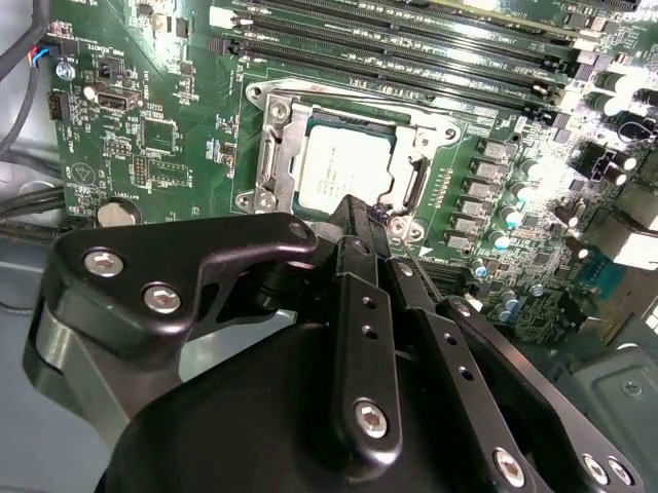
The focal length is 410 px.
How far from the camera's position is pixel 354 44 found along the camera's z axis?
0.175m

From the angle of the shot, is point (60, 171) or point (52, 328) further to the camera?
point (60, 171)

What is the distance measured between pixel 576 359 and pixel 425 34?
0.609 feet

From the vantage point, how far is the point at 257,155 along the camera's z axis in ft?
0.667

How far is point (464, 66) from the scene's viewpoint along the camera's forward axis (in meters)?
0.179

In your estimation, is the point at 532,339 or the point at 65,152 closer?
the point at 65,152

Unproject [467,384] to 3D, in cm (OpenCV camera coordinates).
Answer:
(2.8, 2.8, 8.1)

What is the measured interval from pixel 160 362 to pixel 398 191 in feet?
0.510

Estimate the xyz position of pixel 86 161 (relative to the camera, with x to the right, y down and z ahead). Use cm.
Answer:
(-12.4, -4.2, 20.7)

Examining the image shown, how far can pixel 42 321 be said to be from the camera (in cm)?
7.0

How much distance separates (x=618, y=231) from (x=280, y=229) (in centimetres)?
17.9

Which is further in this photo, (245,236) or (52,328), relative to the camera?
(245,236)

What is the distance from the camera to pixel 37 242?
249 mm

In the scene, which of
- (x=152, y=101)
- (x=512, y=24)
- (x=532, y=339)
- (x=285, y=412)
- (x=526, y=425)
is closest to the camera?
(x=285, y=412)

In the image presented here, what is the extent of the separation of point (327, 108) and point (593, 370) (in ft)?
0.607

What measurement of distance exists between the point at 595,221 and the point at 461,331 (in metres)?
0.152

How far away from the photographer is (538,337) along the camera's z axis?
25.8cm

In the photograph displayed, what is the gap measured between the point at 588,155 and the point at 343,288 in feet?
0.555

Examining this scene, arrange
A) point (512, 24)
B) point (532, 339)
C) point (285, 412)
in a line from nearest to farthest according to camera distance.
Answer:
point (285, 412) < point (512, 24) < point (532, 339)

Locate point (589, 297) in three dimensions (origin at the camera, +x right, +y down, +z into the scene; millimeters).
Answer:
(154, 31, 236)

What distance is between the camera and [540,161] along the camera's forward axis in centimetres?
20.1

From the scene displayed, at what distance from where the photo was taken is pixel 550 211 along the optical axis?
215mm

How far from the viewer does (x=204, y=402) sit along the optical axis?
6.1 centimetres
